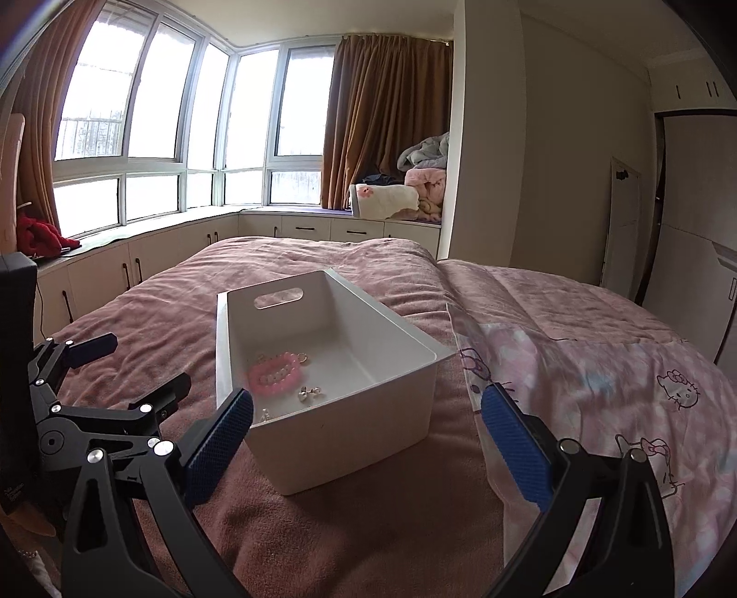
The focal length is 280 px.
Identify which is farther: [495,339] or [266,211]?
[266,211]

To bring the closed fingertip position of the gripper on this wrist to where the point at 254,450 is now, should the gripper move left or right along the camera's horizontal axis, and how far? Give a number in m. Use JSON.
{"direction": "left", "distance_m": 0.078}

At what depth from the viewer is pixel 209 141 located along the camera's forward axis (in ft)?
6.781

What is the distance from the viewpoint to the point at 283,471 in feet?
0.606

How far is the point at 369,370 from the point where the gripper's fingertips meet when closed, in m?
0.233

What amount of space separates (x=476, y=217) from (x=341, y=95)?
1.572 meters

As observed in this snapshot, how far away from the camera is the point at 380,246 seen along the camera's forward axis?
862 mm

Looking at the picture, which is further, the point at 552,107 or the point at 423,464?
the point at 552,107

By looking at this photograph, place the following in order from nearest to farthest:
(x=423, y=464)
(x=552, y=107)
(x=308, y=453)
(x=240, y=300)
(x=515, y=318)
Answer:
(x=308, y=453) → (x=423, y=464) → (x=240, y=300) → (x=515, y=318) → (x=552, y=107)

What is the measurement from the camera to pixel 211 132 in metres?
2.042

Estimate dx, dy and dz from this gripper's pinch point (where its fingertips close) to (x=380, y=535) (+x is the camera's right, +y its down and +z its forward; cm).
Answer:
(0.8, 13.6, 3.2)

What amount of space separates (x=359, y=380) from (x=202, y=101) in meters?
2.824

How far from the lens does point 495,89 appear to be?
1.112 meters

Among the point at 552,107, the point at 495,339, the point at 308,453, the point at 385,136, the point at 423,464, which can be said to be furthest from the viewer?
the point at 385,136

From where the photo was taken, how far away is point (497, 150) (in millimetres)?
1265

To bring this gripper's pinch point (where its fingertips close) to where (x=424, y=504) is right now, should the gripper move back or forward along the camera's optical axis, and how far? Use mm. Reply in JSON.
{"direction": "forward", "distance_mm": 56}

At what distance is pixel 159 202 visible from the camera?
5.471ft

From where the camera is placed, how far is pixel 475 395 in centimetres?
28.7

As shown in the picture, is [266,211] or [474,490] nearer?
[474,490]

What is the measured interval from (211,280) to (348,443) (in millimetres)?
601

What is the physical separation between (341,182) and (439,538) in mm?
2337

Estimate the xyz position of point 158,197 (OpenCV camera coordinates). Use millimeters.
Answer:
(-1634, -847, 1638)

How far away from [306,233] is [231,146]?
1447 millimetres

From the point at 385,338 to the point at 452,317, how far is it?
0.187 m

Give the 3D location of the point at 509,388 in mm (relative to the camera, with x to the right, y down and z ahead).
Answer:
(168, 98, 296)

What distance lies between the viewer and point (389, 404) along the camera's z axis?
0.206m

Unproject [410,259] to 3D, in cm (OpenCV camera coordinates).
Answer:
(11.1, -12.2, 72.6)
